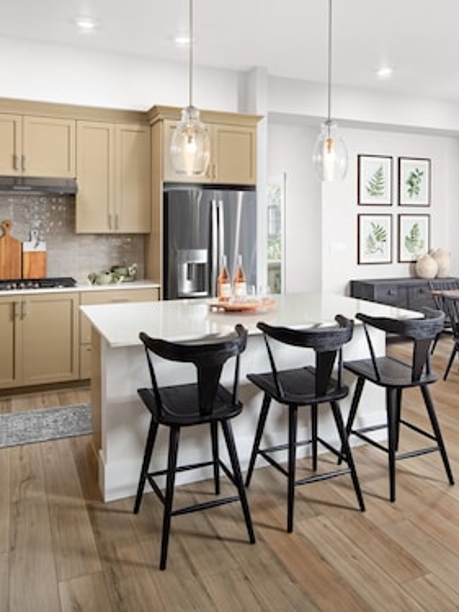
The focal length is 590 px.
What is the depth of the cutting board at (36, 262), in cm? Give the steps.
Edges: (31, 241), (31, 279)
Physical size: about 32.8 cm
Size in pixels = 279 - 241 = 38 px
Distance = focal length * physical size / size in pixels = 590 * 32.8 / 38 = 509.3 cm
